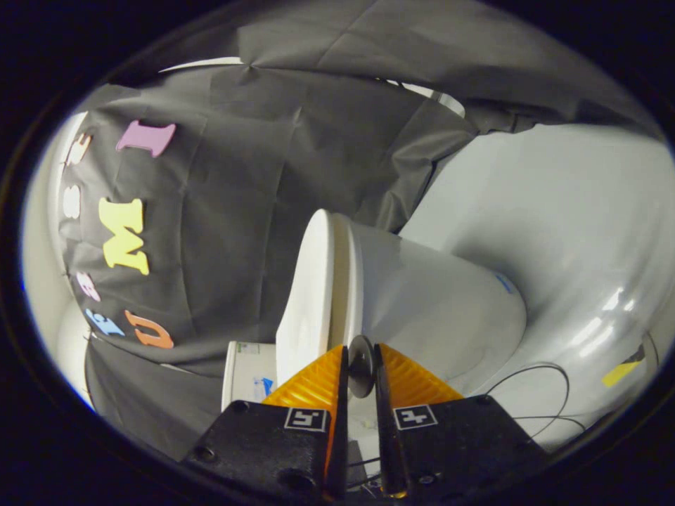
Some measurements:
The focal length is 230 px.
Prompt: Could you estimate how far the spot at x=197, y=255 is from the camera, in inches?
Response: about 34.9 in

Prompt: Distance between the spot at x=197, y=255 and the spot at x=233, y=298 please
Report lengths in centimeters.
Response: about 30.4 cm

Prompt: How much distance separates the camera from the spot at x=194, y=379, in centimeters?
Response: about 100.7 cm

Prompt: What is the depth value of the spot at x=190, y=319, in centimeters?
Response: about 98.8 cm

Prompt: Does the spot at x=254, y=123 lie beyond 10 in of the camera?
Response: yes

